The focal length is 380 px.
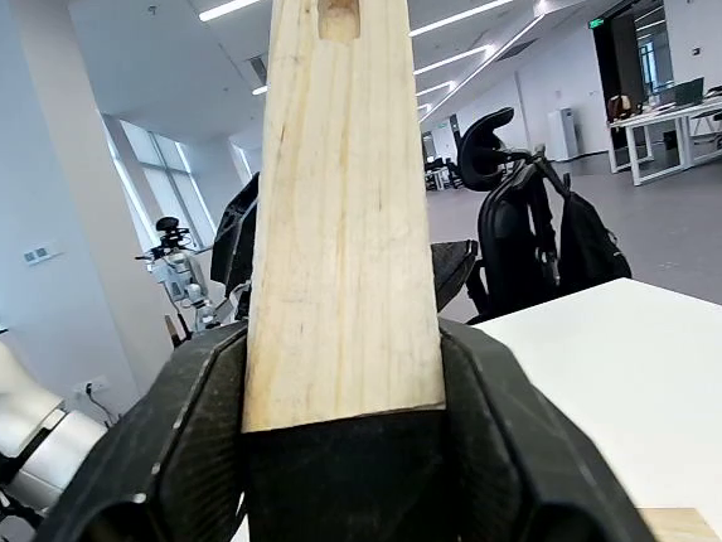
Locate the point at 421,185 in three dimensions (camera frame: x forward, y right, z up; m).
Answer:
(0.096, 0.015, 0.021)

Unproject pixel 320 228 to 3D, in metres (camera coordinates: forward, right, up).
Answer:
(0.090, -0.009, 0.010)

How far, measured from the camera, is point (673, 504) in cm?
29.3

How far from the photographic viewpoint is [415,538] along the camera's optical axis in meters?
0.068

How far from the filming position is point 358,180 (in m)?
0.096

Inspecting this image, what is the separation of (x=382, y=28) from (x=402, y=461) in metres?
0.115

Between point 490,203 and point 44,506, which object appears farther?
point 490,203

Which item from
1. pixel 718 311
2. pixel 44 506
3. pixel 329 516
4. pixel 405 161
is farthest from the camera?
pixel 718 311

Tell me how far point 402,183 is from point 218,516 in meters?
0.080

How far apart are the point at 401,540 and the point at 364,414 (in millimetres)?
24

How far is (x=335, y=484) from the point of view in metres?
0.070

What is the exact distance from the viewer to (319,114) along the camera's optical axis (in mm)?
103

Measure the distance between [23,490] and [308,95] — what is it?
0.344 metres

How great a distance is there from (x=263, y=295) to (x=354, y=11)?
0.089 m

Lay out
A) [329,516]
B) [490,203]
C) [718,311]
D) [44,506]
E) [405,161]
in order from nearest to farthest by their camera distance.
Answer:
1. [329,516]
2. [405,161]
3. [44,506]
4. [718,311]
5. [490,203]

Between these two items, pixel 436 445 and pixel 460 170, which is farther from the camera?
pixel 460 170

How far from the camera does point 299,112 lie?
103 mm

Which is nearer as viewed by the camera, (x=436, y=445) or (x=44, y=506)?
(x=436, y=445)

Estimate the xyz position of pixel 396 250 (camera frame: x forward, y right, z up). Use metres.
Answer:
(0.088, 0.008, 0.005)

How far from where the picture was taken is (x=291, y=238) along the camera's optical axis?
8.9cm

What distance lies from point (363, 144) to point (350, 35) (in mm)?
36

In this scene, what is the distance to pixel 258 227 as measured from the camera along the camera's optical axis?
0.094 meters

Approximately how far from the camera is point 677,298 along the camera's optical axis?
0.599 metres
